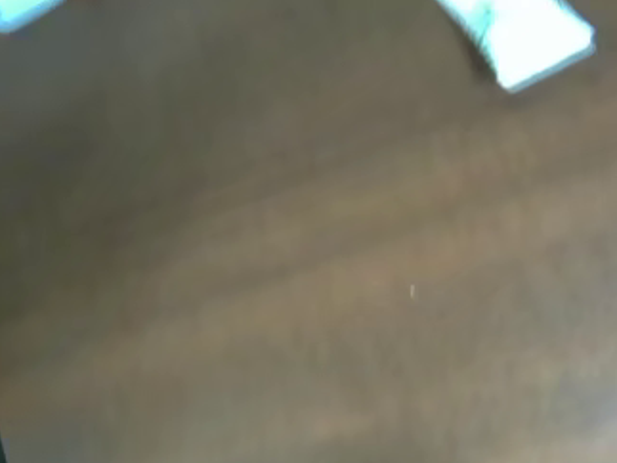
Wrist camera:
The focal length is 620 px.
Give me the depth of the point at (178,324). ~20in
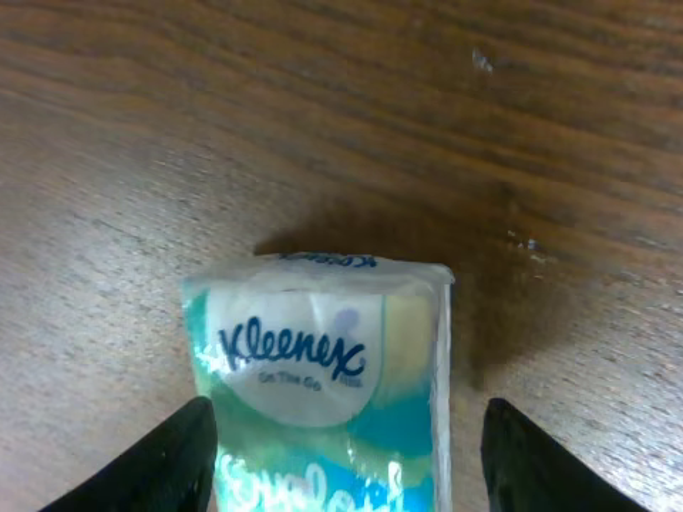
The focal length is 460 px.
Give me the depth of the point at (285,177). ~4in
